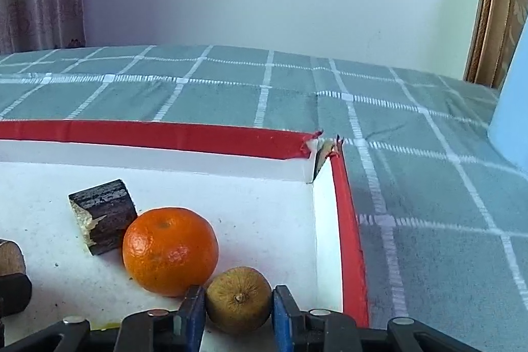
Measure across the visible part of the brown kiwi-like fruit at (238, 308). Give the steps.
Real span ≈ 2.5 cm
Edge pixels: (238, 267), (238, 333)
Span in the image = 333 - 267 = 66 px
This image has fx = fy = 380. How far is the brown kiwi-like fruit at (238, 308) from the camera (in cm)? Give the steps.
Distance = focal length × real span / span in the image = 380 × 2.5 / 66 = 14.4 cm
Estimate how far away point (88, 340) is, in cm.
8.3
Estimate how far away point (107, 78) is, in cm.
42.2
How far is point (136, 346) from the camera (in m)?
0.077
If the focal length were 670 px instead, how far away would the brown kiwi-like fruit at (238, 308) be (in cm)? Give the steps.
Distance = focal length × real span / span in the image = 670 × 2.5 / 66 = 25.4 cm
